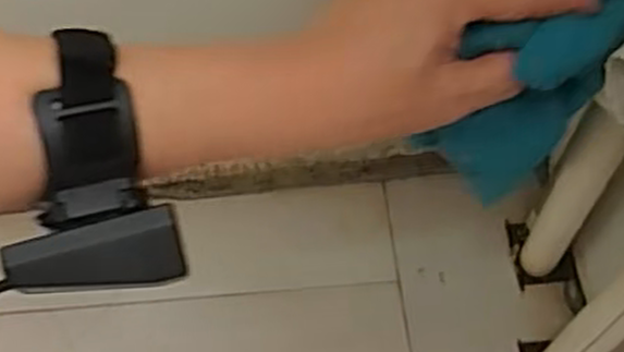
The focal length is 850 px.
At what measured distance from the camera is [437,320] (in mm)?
549

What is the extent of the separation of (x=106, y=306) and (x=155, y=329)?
0.117ft

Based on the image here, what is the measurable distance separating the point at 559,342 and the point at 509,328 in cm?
5.3

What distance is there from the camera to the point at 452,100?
1.131ft

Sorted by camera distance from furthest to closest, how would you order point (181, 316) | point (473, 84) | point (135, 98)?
point (181, 316), point (473, 84), point (135, 98)

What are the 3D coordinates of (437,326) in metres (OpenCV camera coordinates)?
(0.080, 0.096, 0.548)

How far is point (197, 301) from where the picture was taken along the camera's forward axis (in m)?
0.56

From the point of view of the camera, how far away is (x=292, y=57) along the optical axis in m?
0.34

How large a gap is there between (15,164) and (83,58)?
45mm

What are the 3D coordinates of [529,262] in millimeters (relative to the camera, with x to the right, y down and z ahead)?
(145, 57, 573)

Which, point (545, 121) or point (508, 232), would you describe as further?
point (508, 232)

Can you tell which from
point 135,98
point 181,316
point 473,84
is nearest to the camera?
point 135,98

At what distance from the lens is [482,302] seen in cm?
55.8

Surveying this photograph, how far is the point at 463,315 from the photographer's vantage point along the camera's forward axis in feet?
1.81

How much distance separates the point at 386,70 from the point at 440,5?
0.105ft

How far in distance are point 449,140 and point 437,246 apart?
0.627 feet

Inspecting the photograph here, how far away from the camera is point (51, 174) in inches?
12.24

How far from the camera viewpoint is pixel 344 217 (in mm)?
582

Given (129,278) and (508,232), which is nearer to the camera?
(129,278)

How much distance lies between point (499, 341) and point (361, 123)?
0.27 meters

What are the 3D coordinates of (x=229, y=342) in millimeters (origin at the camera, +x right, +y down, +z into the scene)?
(-53, 108, 545)

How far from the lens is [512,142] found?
39.1 centimetres

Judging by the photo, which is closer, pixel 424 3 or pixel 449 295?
pixel 424 3
